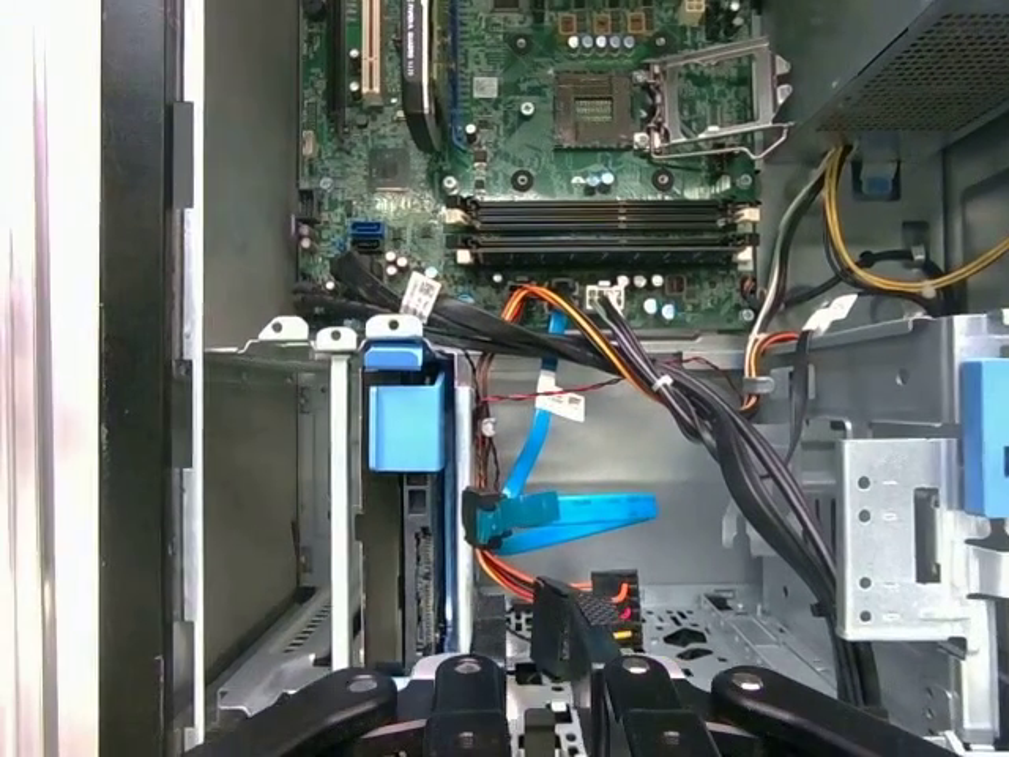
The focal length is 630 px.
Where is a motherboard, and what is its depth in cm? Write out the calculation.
Position in the image: (599, 142)
Edges: (299, 157), (755, 165)
Apparent size = sqrt((755 - 299)^2 + (165 - 157)^2) = 456 px
Physical size: about 24.6 cm
Depth = focal length * physical size / apparent size = 630 * 24.6 / 456 = 34.0 cm
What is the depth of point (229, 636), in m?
0.239
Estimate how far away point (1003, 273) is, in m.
0.303
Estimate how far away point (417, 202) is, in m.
0.337
